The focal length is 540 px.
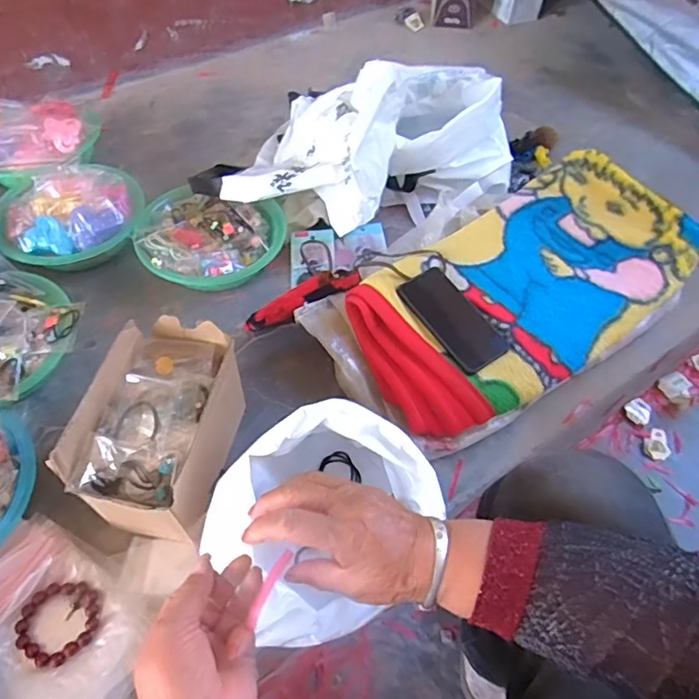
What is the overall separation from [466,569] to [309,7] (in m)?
1.528

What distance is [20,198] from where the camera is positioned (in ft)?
2.931

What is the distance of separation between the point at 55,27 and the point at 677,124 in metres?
1.417

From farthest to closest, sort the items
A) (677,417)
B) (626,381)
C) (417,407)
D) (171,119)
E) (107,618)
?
(171,119) → (677,417) → (626,381) → (417,407) → (107,618)

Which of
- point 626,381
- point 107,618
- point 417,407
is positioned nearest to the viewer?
point 107,618

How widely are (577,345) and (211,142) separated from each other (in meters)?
0.847

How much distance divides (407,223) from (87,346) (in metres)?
0.599

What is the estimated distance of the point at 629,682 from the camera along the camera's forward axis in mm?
336

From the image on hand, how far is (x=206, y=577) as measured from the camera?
1.280 feet

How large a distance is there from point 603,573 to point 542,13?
1692mm

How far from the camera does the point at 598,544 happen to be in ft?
1.211

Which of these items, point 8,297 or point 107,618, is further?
point 8,297

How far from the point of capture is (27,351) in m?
0.728

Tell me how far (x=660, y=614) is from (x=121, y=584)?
1.809 feet

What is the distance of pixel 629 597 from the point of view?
337mm

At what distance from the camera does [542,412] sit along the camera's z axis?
79.4 centimetres

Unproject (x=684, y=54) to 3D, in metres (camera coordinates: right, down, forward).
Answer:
(0.777, -0.686, 1.269)

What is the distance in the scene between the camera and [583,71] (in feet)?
4.922

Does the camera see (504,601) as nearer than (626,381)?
Yes

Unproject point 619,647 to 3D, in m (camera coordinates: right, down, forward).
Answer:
(0.163, 0.180, 0.333)

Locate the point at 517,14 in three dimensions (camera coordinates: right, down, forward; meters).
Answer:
(0.474, -0.946, 1.532)

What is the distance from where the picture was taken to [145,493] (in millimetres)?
557

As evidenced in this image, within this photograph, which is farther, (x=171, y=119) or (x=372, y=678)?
(x=171, y=119)
